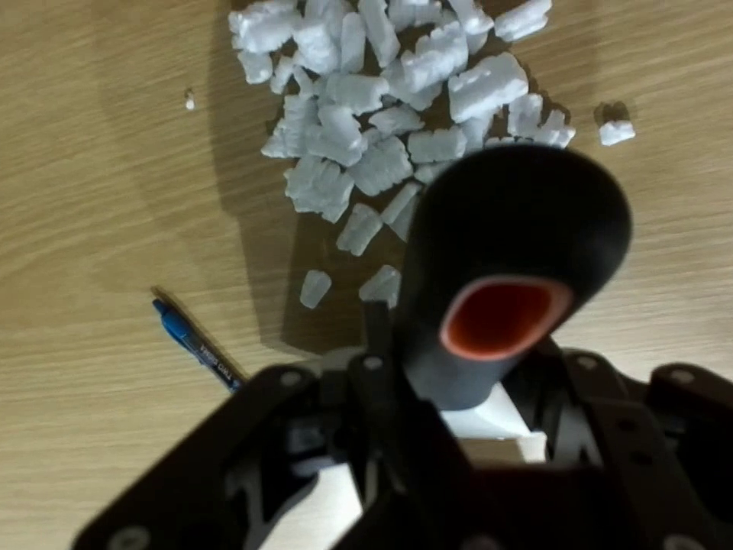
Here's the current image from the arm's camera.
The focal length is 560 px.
[request] Between the spot at column 348, row 321 and the spot at column 676, row 147, how far is it? Report lengths in centimeters.
[reply] Approximately 19.5 cm
[request] Between the spot at column 286, row 55 and the spot at column 38, row 363, how far is it? Report lengths in centimeters.
[reply] Approximately 29.5 cm
[request] Between the spot at column 11, row 481 and the spot at column 518, row 101, how far is it? Report lengths in centimeters.
[reply] Approximately 50.9 cm
[request] What's the distance from my viewpoint to the spot at column 348, row 321? Report lengths in centimeters.
[reply] Approximately 34.5 cm
